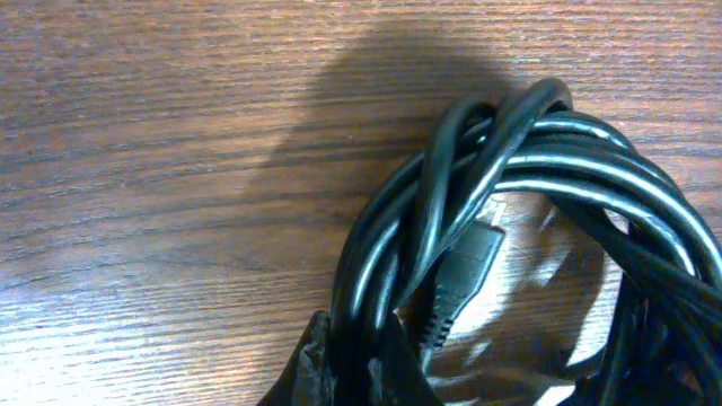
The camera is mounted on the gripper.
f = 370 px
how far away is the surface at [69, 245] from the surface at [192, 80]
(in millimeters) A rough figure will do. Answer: Approximately 52 millimeters
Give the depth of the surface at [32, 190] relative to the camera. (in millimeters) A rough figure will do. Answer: Approximately 88 millimeters
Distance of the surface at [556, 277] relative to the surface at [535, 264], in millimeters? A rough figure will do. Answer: Approximately 9 millimeters
